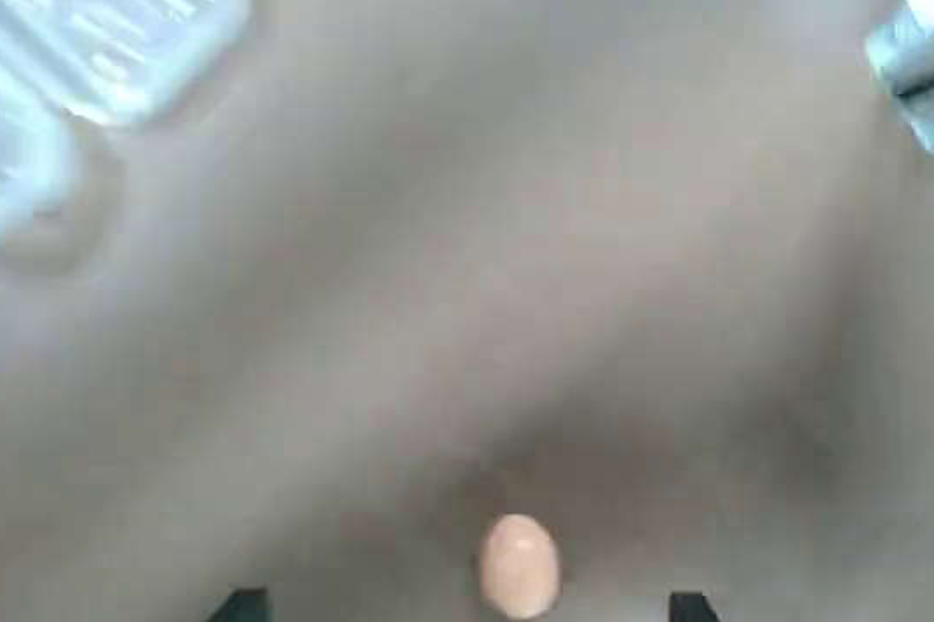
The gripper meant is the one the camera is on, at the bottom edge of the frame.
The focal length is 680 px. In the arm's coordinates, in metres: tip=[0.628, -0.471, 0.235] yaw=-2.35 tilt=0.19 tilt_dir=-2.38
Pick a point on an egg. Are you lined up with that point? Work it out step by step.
Egg: at (520, 565)
Where the gripper would land: (426, 422)
Gap right in the picture ~ 0.050 m
Gap up in the picture ~ -0.083 m
Picture right, in the arm's axes = (cos(yaw), sin(yaw)) = (cos(-2.35), sin(-2.35)) = (-0.703, -0.711)
Picture up, in the arm's axes = (-sin(yaw), cos(yaw)) = (0.711, -0.703)
Move = gap right * picture right + gap up * picture up = 0.050 * (-0.703, -0.711) + (-0.083) * (0.711, -0.703) = (-0.094, 0.023) m
Target = tip + move = (0.628, -0.471) + (-0.094, 0.023) = (0.534, -0.448) m
Length of the move = sqrt((-0.094)**2 + 0.023**2) = 0.097 m
Lined up (within 0.02 m)? 0.097 >= 0.02, so no
